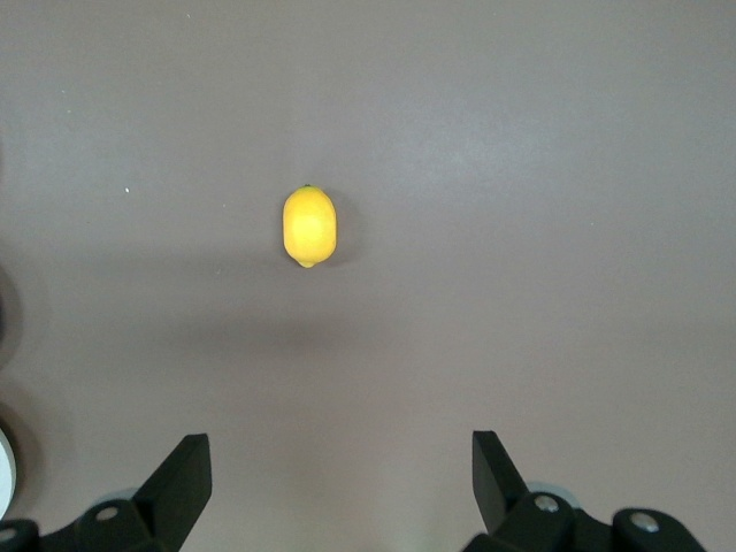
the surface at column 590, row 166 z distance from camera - 52cm
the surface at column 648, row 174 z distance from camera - 52cm
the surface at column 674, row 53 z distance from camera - 50cm
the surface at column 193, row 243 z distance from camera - 54cm
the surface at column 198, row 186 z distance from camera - 53cm
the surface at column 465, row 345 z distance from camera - 56cm
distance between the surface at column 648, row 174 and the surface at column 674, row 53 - 13cm
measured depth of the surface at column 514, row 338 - 56cm
